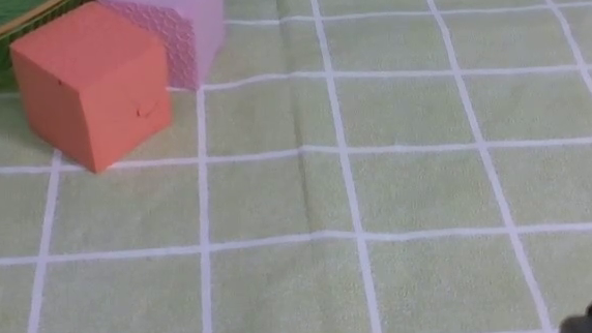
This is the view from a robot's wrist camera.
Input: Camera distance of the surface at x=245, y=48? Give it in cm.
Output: about 38.8 centimeters
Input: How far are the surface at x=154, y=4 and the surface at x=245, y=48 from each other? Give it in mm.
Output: about 59 millimeters
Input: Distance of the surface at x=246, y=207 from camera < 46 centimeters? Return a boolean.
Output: true
